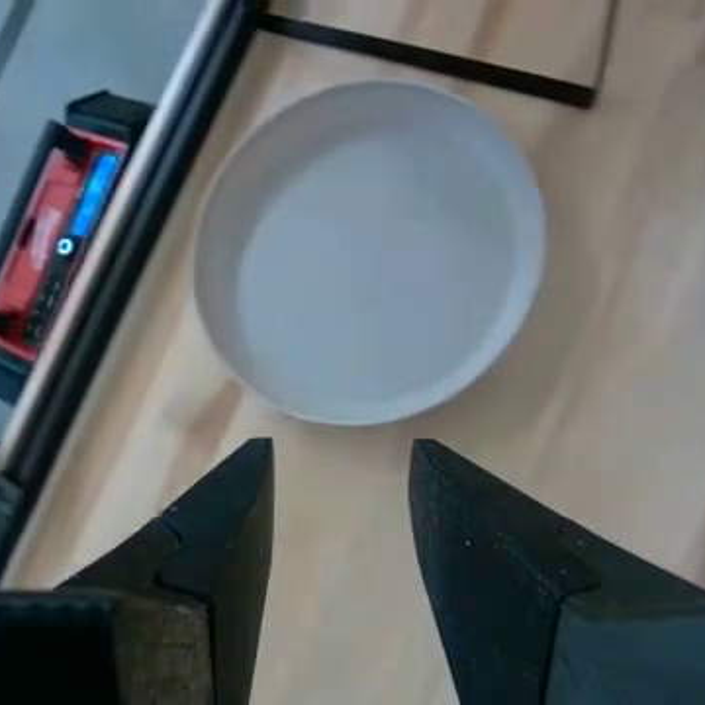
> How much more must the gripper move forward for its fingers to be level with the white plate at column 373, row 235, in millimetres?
253 mm
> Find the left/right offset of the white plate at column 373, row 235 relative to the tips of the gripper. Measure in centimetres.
right 3.3 cm
